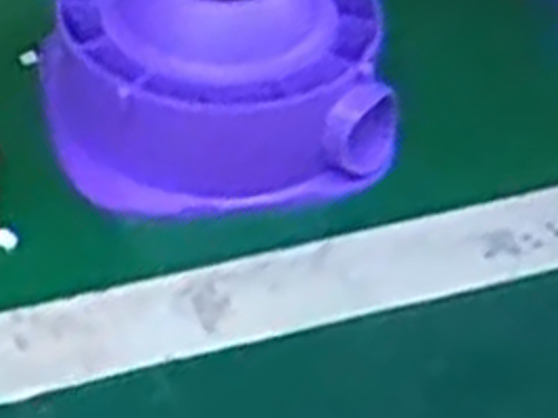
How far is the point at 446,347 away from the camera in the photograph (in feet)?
1.74

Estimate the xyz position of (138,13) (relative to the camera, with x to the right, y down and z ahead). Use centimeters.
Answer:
(-5.4, -7.6, 57.1)

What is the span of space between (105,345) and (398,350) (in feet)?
0.34

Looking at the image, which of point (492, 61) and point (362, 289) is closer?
point (362, 289)

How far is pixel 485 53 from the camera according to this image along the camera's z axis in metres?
0.79

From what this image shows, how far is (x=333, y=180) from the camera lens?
578 mm

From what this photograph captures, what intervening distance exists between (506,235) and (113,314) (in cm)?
15.2

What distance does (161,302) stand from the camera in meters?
0.52

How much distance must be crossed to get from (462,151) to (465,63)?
0.189 ft

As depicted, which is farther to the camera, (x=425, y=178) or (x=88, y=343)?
(x=425, y=178)

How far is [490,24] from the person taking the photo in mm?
777

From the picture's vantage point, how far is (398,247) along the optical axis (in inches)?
21.52

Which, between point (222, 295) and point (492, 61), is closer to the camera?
point (222, 295)

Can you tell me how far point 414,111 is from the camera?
2.796ft

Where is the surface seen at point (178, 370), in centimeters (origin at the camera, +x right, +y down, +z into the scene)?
(-3.3, 5.4, 49.8)

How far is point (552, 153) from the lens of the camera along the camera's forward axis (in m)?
0.80

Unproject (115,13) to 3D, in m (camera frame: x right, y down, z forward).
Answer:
(-0.064, -0.076, 0.573)

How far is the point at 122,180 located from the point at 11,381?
0.362ft

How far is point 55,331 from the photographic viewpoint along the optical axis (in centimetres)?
50.6

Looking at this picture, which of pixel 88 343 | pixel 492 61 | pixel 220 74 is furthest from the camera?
pixel 492 61

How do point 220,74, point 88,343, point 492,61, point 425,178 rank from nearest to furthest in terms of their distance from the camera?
point 88,343
point 220,74
point 492,61
point 425,178

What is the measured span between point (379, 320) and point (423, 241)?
0.05 m
